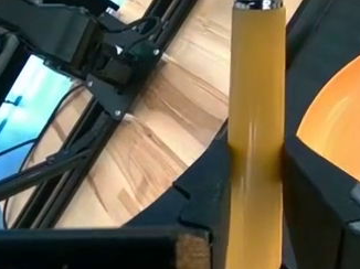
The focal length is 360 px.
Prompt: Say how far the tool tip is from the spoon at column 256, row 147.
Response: 1.3 centimetres

